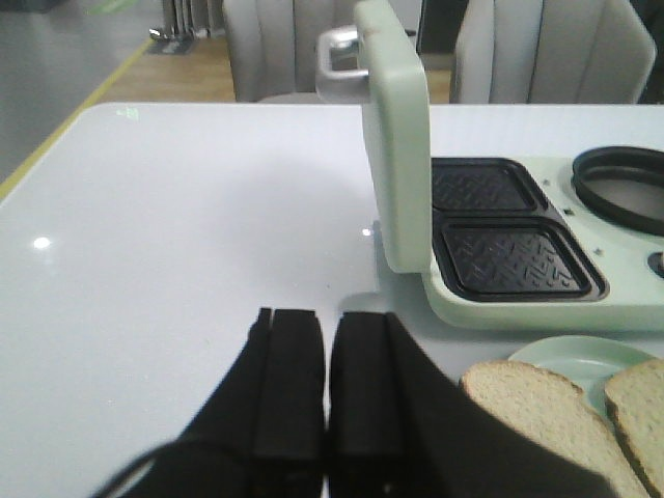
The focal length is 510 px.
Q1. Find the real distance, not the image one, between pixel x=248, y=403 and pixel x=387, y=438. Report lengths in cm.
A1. 2.2 cm

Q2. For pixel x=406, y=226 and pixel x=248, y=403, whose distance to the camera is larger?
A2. pixel x=406, y=226

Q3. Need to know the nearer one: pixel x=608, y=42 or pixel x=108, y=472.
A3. pixel x=108, y=472

